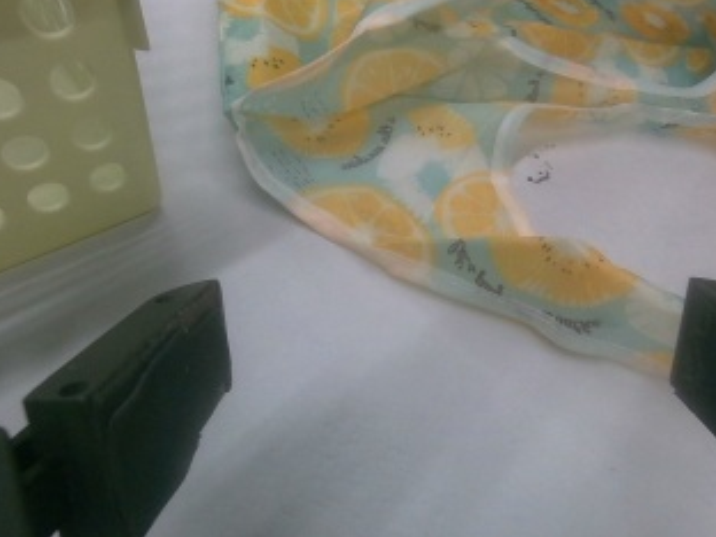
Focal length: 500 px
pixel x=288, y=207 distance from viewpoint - 178 millimetres
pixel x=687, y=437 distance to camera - 142 millimetres
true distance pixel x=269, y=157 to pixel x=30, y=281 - 84 millimetres
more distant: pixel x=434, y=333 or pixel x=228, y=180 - Pixel x=228, y=180
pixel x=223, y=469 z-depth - 125 millimetres
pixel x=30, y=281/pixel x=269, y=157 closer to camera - Pixel x=30, y=281
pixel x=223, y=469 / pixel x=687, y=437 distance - 134 millimetres
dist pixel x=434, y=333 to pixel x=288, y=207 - 68 millimetres
